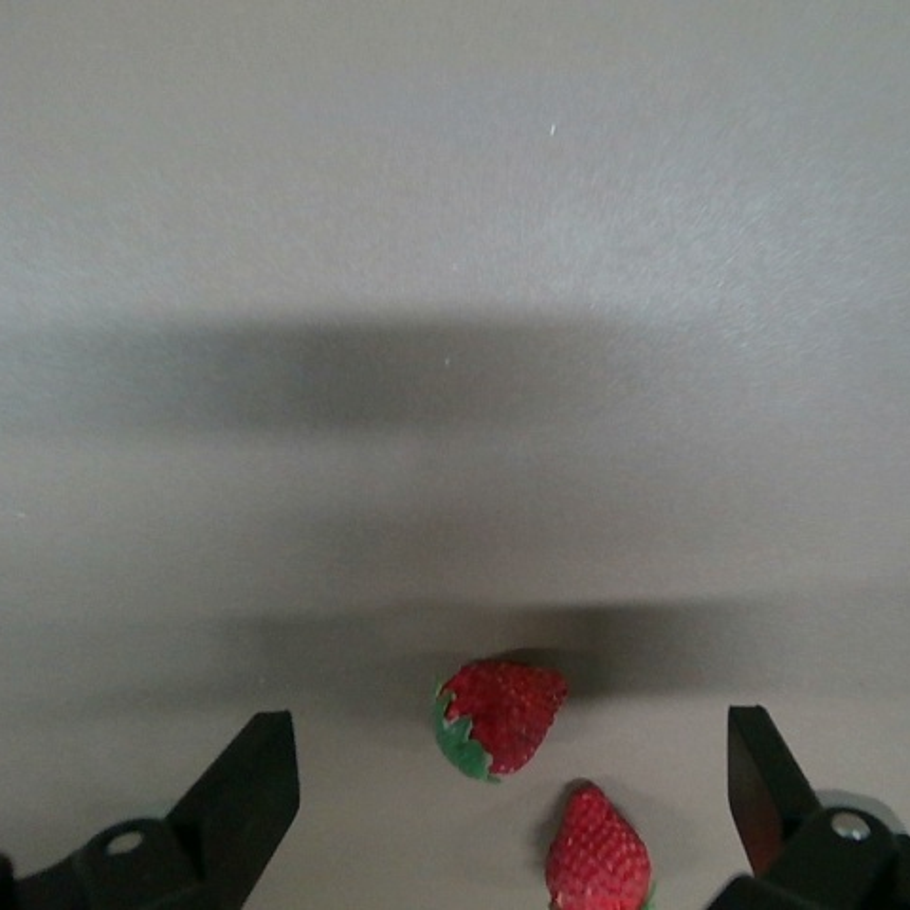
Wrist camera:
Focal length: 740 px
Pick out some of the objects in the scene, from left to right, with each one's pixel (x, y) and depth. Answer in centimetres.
red strawberry: [491, 717], 19.9 cm
red strawberry: [596, 861], 21.1 cm

